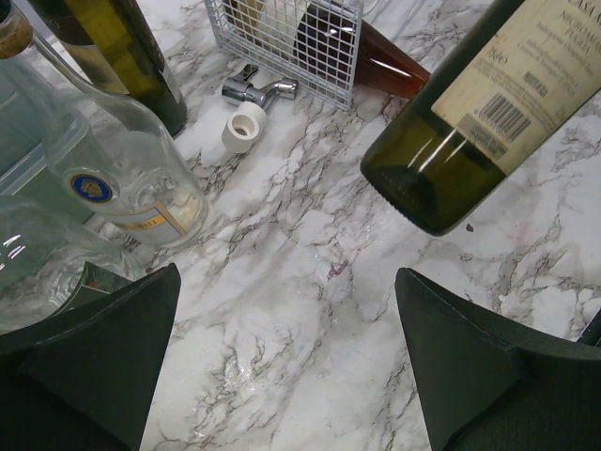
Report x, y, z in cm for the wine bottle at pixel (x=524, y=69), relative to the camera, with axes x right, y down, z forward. (10.6, -7.7, 17.5)
